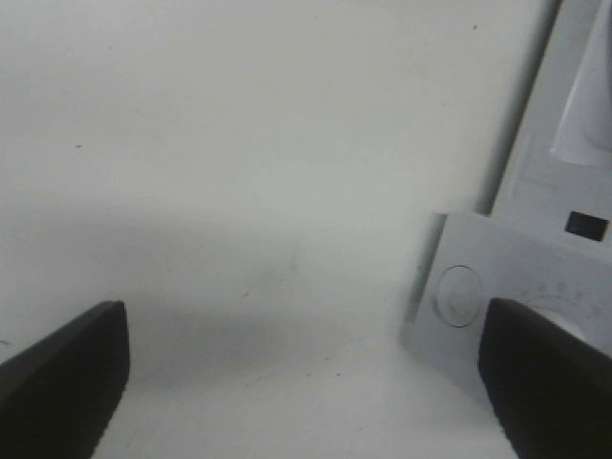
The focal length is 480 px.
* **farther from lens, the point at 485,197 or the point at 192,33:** The point at 485,197.
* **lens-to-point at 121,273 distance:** 246 mm.
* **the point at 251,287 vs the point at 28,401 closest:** The point at 28,401.
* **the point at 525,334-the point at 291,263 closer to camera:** The point at 525,334.
